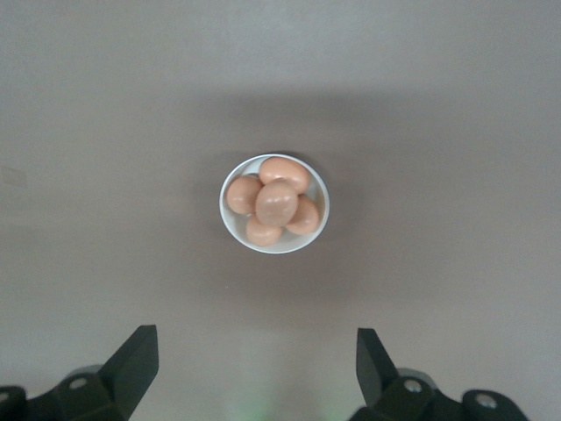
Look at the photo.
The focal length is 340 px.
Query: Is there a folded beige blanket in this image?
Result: no
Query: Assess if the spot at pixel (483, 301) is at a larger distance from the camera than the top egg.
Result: yes
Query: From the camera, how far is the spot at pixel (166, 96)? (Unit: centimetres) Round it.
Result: 38 centimeters
